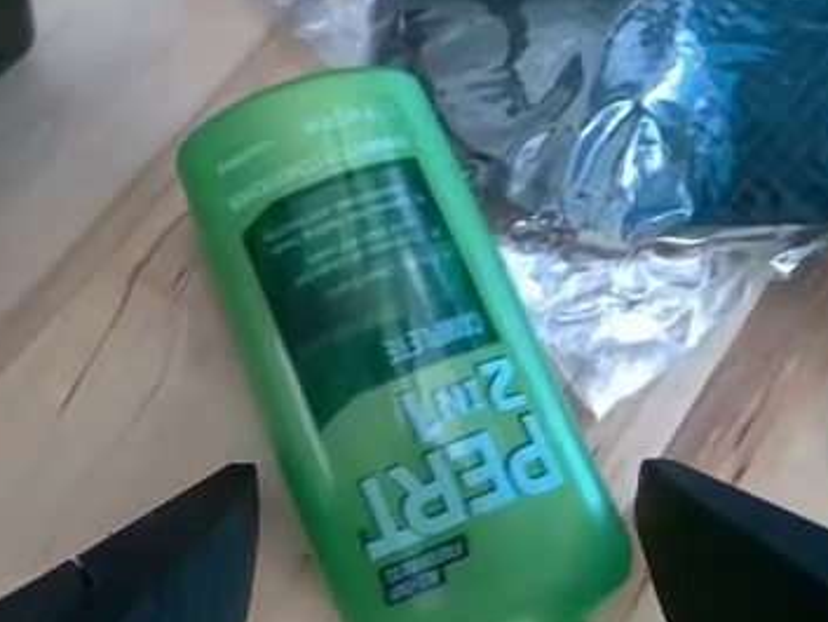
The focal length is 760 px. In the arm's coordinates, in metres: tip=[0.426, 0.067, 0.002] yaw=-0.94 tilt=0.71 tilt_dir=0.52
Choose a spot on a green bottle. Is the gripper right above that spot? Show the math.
Green bottle: at (399, 487)
Spot straight below the gripper: (464, 486)
Offset right in the picture: about -0.012 m
Offset up in the picture: about -0.004 m
Picture right, in the arm's axes = (cos(yaw), sin(yaw)) = (cos(-0.94), sin(-0.94)) = (0.590, -0.808)
Picture up, in the arm's axes = (-sin(yaw), cos(yaw)) = (0.808, 0.590)
Move = offset right * picture right + offset up * picture up = -0.012 * (0.590, -0.808) + (-0.004) * (0.808, 0.590) = (-0.010, 0.007) m
Goal = tip + move = (0.426, 0.067) + (-0.010, 0.007) = (0.416, 0.074) m
Distance to move = sqrt((-0.010)^2 + 0.007^2) = 0.012 m
Lined up (within 0.02 m)? 0.012 < 0.02, so yes
